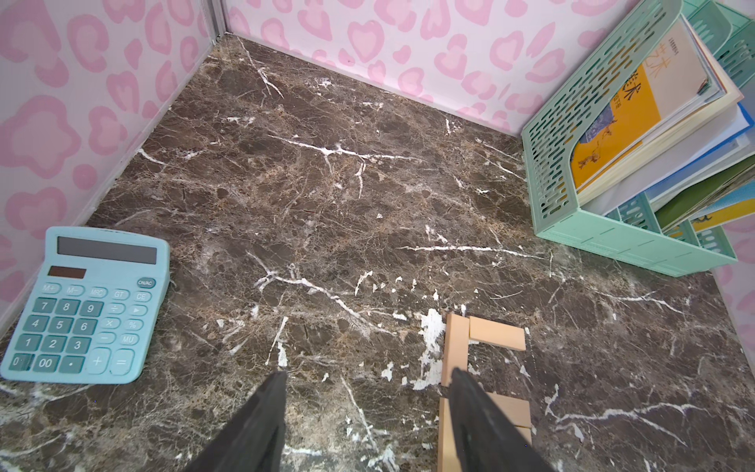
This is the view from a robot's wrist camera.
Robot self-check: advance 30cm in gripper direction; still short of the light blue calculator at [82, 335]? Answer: No.
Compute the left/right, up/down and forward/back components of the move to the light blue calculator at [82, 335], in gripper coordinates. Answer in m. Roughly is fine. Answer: 0.29 left, 0.12 down and 0.13 forward
